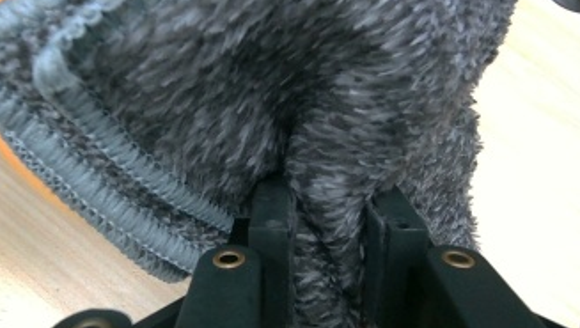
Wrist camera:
Measure the spot at (541,93) to the spot at (61,149), straight line.
(A) 0.507 metres
(B) 0.245 metres
Answer: (B)
Measure the spot at (281,109) to the spot at (185,146), straight line.
(A) 0.041 metres
(B) 0.023 metres
Answer: (B)
Measure the spot at (54,261) to the spot at (483,52), straight line.
(A) 0.367 metres
(B) 0.171 metres
Answer: (B)
The spot at (54,261) closer than the spot at (281,109)?
(A) No
(B) Yes
Answer: (A)
Estimate the distance from the camera to the spot at (483,52).
(A) 0.152 metres
(B) 0.252 metres
(C) 0.092 metres
(D) 0.055 metres
Answer: (C)
Report the depth value at the spot at (541,93).
(A) 0.223 metres
(B) 0.064 metres
(C) 0.119 metres
Answer: (A)
